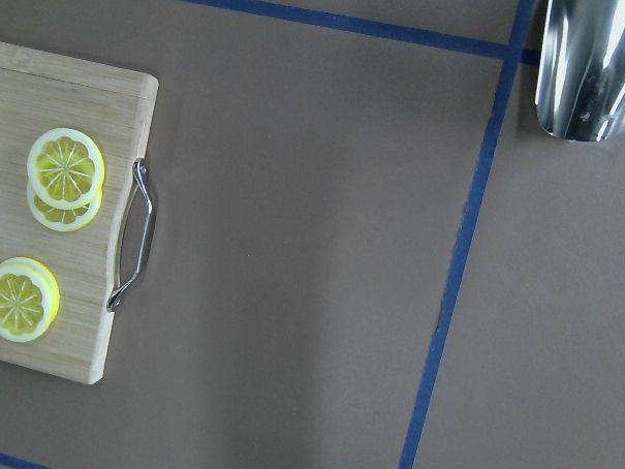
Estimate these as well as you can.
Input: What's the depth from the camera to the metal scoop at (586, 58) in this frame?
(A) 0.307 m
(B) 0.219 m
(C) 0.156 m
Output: (A) 0.307 m
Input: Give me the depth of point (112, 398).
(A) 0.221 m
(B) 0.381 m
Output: (B) 0.381 m
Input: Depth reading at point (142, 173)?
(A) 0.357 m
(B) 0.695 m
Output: (A) 0.357 m
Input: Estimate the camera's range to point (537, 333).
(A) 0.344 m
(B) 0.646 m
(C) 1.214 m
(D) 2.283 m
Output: (A) 0.344 m
